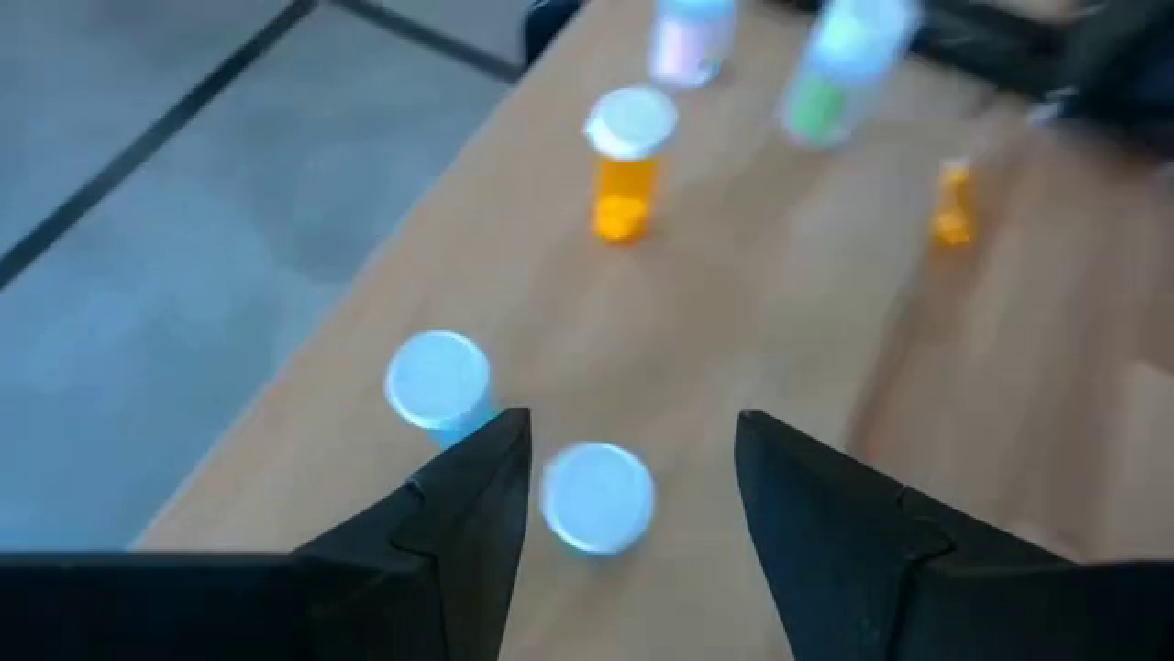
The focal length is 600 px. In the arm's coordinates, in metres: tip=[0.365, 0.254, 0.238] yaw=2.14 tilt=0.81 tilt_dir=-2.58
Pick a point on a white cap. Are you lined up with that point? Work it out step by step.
White cap: pixel (597, 480)
Where the gripper would land if lowered vertically: (630, 490)
Error right in the picture ≈ -0.008 m
Error up in the picture ≈ 0.003 m
Picture right, in the arm's axes = (cos(yaw), sin(yaw)) = (cos(2.14), sin(2.14)) = (-0.539, 0.842)
Picture up, in the arm's axes = (-sin(yaw), cos(yaw)) = (-0.842, -0.539)
Move = error right × picture right + error up × picture up = -0.008 × (-0.539, 0.842) + 0.003 × (-0.842, -0.539) = (0.002, -0.008) m
Goal = tip + move = (0.365, 0.254) + (0.002, -0.008) = (0.367, 0.246) m
Distance to move = √(0.002² + (-0.008)²) = 0.008 m
Lined up (within 0.02 m)? 0.008 < 0.02, so yes
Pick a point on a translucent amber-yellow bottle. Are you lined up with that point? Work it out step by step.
Translucent amber-yellow bottle: pixel (630, 127)
Where the gripper would land if lowered vertically: (630, 490)
Error right in the picture ≈ 0.004 m
Error up in the picture ≈ 0.120 m
Picture right, in the arm's axes = (cos(yaw), sin(yaw)) = (cos(2.14), sin(2.14)) = (-0.539, 0.842)
Picture up, in the arm's axes = (-sin(yaw), cos(yaw)) = (-0.842, -0.539)
Move = error right × picture right + error up × picture up = 0.004 × (-0.539, 0.842) + 0.120 × (-0.842, -0.539) = (-0.103, -0.061) m
Goal = tip + move = (0.365, 0.254) + (-0.103, -0.061) = (0.262, 0.193) m
Distance to move = √((-0.103)² + (-0.061)²) = 0.120 m
Lined up (within 0.02 m)? 0.120 ≥ 0.02, so no
